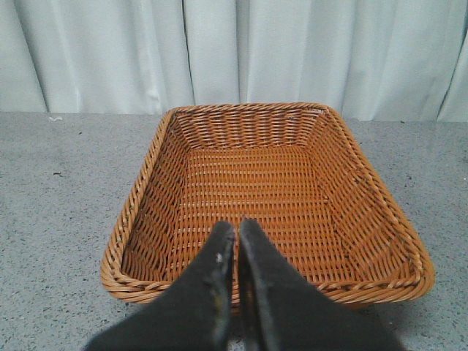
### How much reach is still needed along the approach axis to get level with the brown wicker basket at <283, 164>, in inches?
around 14.0 in

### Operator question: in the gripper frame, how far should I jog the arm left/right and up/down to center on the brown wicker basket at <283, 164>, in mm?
right by 71 mm, down by 104 mm

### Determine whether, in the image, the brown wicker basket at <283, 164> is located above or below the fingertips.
above

